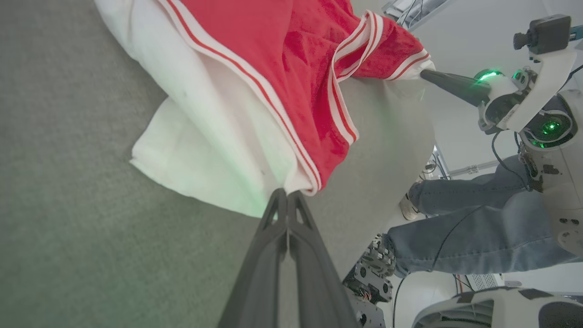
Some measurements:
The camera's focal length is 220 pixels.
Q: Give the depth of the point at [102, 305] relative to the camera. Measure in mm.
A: The point at [102, 305] appears at a camera distance of 102 mm.
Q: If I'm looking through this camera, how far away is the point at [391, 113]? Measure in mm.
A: The point at [391, 113] appears at a camera distance of 349 mm.
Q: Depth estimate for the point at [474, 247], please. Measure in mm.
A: Measured from the camera, the point at [474, 247] is 591 mm away.
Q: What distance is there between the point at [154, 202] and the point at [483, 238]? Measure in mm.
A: The segment joining the point at [154, 202] and the point at [483, 238] has a length of 772 mm.
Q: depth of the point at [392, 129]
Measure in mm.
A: The point at [392, 129] is at a depth of 342 mm.
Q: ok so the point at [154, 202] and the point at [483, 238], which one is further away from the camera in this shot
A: Given the point at [154, 202] and the point at [483, 238], the farther one from the lens is the point at [483, 238].
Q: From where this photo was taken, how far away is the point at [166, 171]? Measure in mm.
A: In this image, the depth of the point at [166, 171] is roughly 132 mm.
